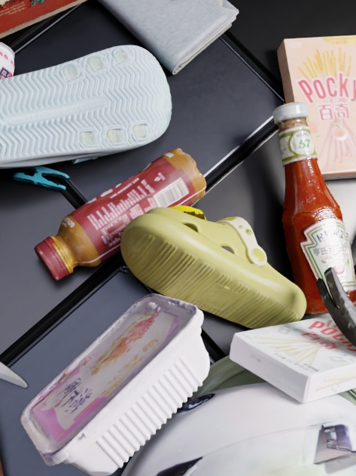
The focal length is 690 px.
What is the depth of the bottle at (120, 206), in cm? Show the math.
Edge pixels: (43, 263), (197, 165)
Physical size ≈ 17.8 cm
Apparent size = √((197 - 43)² + (263 - 165)²) = 183 px
Depth = focal length × physical size / apparent size = 690 × 17.8 / 183 = 67.1 cm
